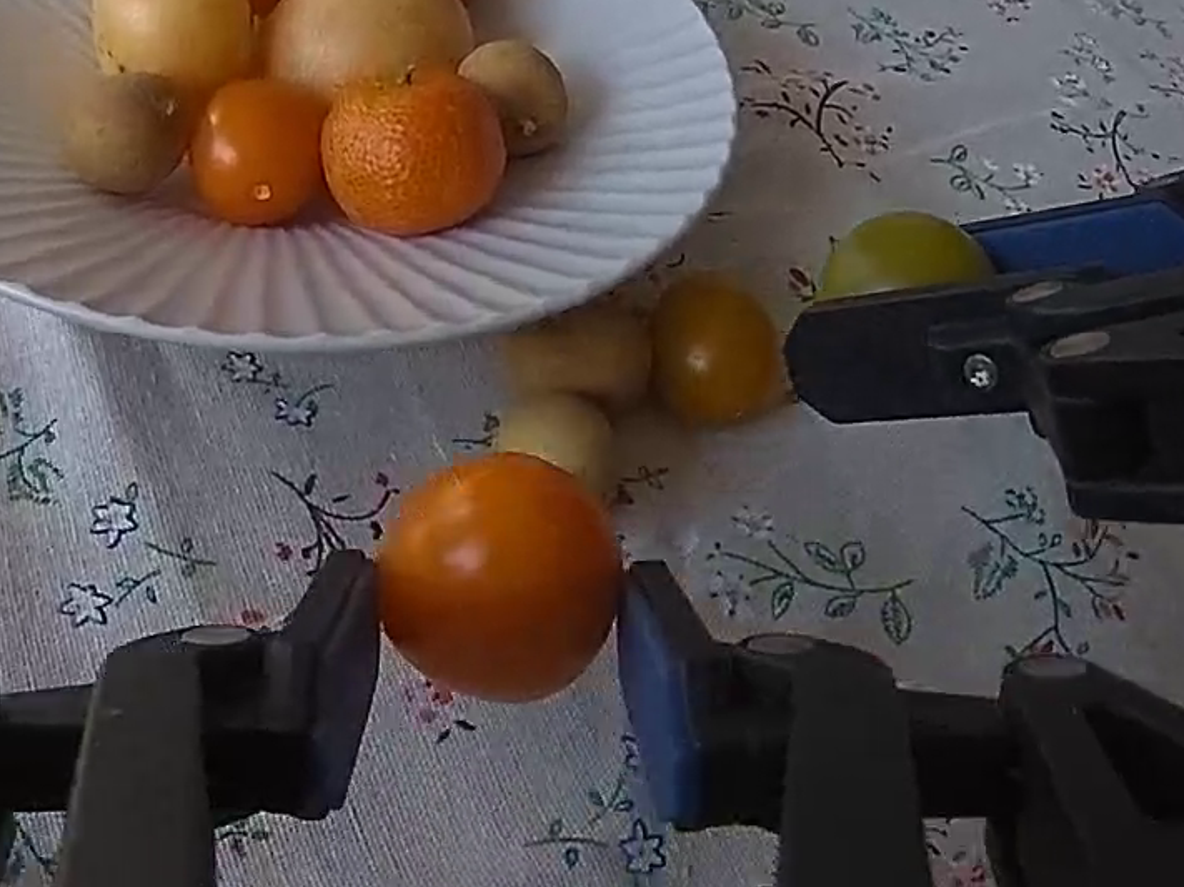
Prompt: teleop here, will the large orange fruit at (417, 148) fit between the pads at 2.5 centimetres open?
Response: No.

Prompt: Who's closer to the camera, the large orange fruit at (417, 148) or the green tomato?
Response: The green tomato is the nearer one.

